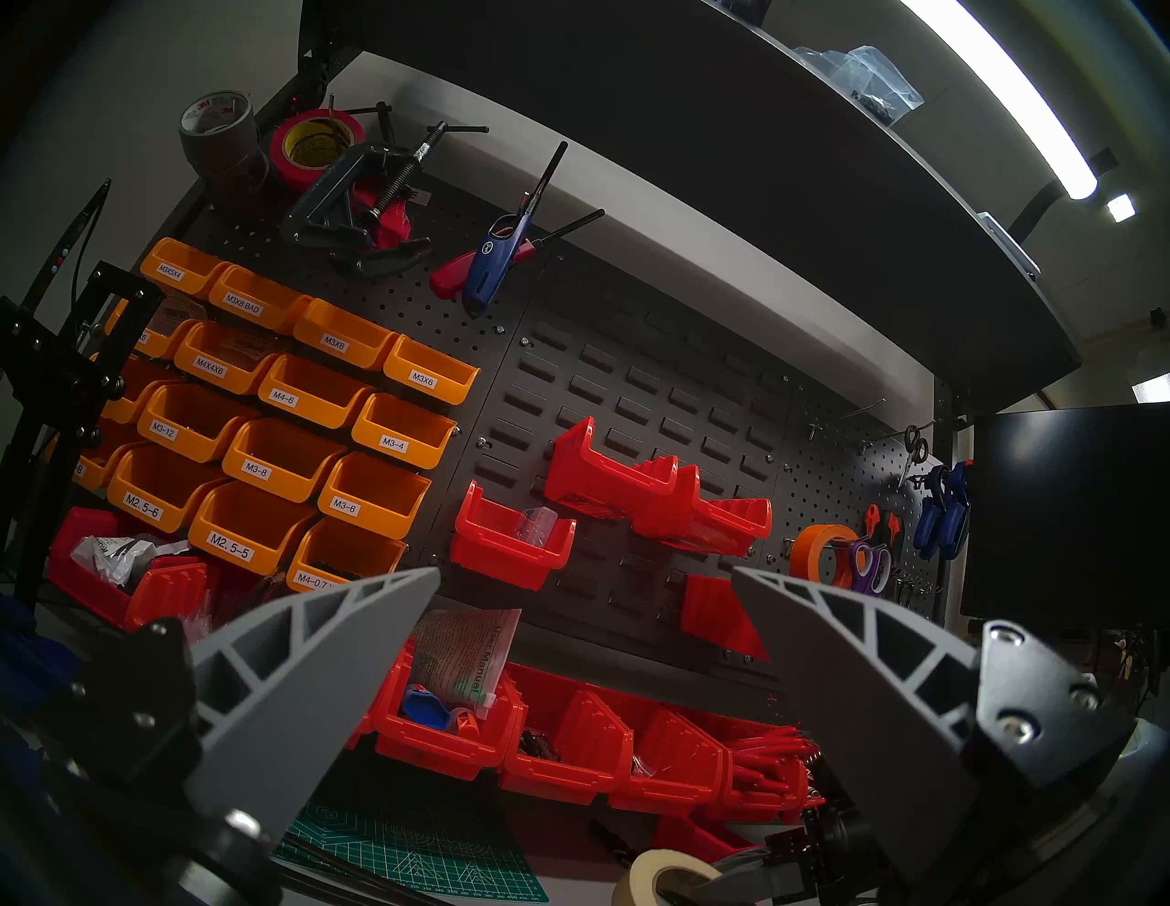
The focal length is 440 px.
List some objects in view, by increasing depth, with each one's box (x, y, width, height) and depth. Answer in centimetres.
beige masking tape roll: [612, 849, 108, 57], 26.5 cm
red plastic bin: [372, 645, 148, 135], 30.1 cm
green cutting mat: [274, 749, 275, 154], 34.7 cm
red plastic bin: [450, 480, 126, 110], 37.4 cm
red plastic bin: [500, 664, 133, 140], 38.9 cm
orange plastic bin: [106, 444, 121, 90], 39.2 cm
orange plastic bin: [188, 481, 126, 94], 40.8 cm
red plastic bin: [590, 686, 136, 130], 41.7 cm
orange plastic bin: [138, 384, 121, 78], 41.8 cm
red plastic bin: [544, 416, 134, 103], 43.7 cm
orange plastic bin: [223, 418, 123, 85], 44.2 cm
orange plastic bin: [293, 298, 105, 72], 44.4 cm
clear plastic bag: [795, 46, 128, 79], 45.0 cm
red plastic bin: [631, 465, 140, 92], 45.7 cm
orange plastic bin: [258, 354, 114, 75], 46.1 cm
orange plastic bin: [318, 452, 113, 87], 47.2 cm
red plastic bin: [681, 574, 88, 88], 53.0 cm
orange tape roll: [790, 524, 68, 65], 58.7 cm

